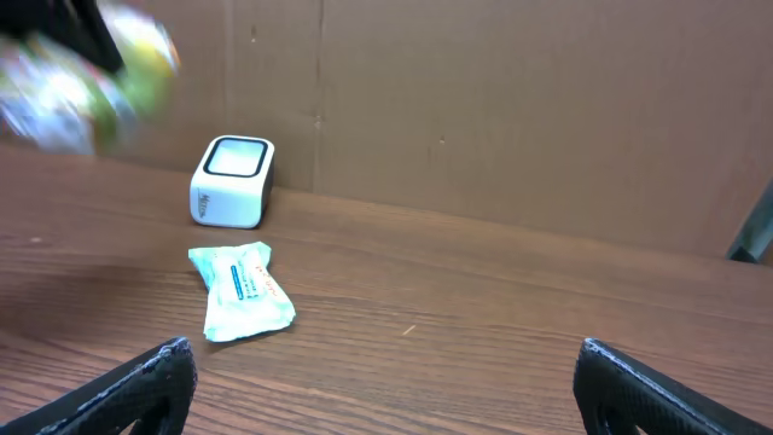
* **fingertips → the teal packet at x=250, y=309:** 0.268 m
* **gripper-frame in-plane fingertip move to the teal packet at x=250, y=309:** 0.114 m left; 0.140 m down
